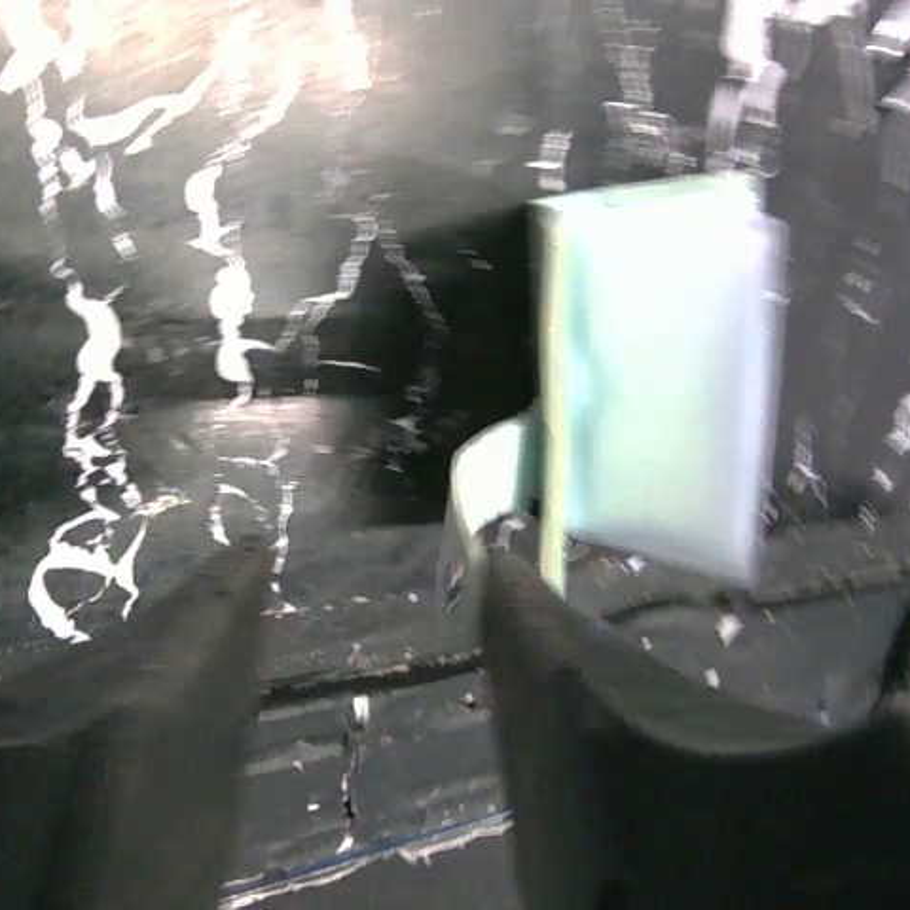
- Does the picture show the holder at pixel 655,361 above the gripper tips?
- Yes.
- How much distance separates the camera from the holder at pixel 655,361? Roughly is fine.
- 230 mm from the camera.
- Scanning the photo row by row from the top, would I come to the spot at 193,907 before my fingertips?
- No.
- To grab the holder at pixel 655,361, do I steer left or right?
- Pretty sure it's right.
